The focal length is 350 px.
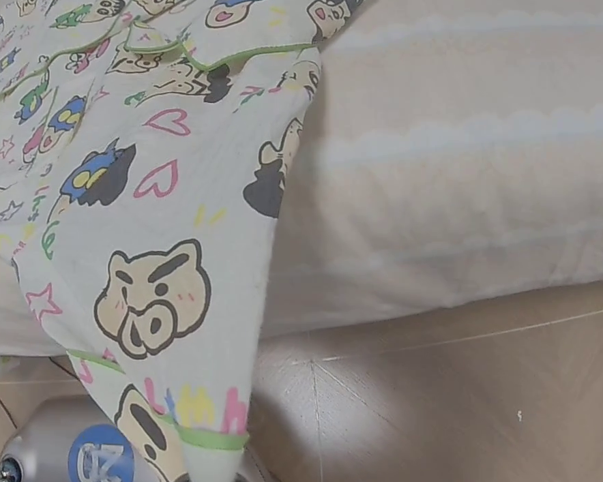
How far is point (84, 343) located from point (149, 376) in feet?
0.132

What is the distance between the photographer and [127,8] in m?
0.263

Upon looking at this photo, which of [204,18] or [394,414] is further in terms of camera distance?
[394,414]

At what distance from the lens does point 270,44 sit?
169 mm

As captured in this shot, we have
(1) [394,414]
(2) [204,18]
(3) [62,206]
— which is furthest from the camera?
(1) [394,414]

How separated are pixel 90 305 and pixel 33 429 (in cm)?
42.0

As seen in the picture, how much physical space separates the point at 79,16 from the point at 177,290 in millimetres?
368

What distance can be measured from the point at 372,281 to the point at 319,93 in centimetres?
12.4

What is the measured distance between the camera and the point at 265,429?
20.93 inches

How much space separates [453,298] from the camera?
0.941ft

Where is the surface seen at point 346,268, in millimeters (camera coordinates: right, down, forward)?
(29, 17, 227)

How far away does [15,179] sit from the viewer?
0.596 ft

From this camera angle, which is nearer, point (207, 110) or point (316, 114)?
point (207, 110)

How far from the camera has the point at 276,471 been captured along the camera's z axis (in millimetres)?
503

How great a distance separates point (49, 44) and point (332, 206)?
0.337 m

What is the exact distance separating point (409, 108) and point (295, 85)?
0.077 meters

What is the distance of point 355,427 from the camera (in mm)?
517

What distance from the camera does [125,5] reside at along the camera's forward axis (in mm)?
272

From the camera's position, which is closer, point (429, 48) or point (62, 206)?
point (62, 206)

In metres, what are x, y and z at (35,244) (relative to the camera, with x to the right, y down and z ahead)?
(-0.116, -0.002, 0.127)

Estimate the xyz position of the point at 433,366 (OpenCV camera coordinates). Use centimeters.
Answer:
(21.4, 18.8, 53.8)

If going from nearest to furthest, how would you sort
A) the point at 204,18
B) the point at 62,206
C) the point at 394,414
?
1. the point at 62,206
2. the point at 204,18
3. the point at 394,414

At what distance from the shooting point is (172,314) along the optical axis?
88mm
